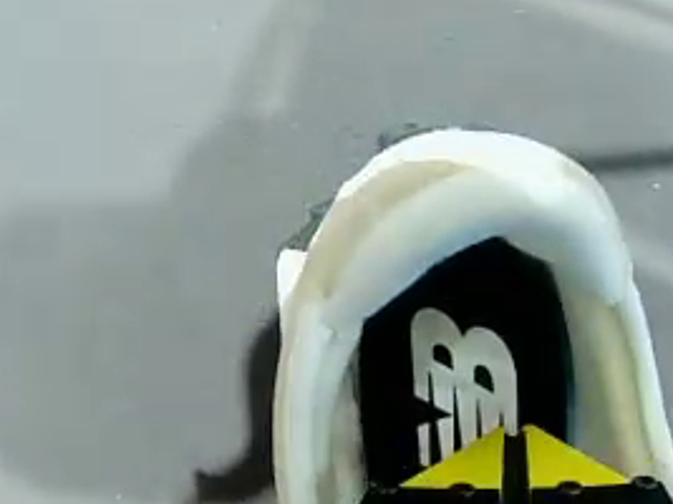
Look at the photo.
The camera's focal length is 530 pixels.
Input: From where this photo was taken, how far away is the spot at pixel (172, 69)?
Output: The photo places the spot at pixel (172, 69) at a depth of 7.7 in.
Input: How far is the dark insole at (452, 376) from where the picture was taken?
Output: The camera sees the dark insole at (452, 376) at a depth of 5.1 in.
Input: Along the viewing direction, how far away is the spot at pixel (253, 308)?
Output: The distance from the camera to the spot at pixel (253, 308) is 7.2 in.
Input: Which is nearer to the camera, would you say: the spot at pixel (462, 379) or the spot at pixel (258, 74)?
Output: In this photo, of the spot at pixel (462, 379) and the spot at pixel (258, 74), the one closer to the camera is the spot at pixel (462, 379).
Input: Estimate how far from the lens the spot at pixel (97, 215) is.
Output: The spot at pixel (97, 215) sits 7.4 in from the camera.
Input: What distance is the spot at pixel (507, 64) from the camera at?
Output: Along the camera's viewing axis, the spot at pixel (507, 64) is 7.5 in out.
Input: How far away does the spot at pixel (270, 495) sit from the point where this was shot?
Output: The distance between the camera and the spot at pixel (270, 495) comes out to 6.9 in.
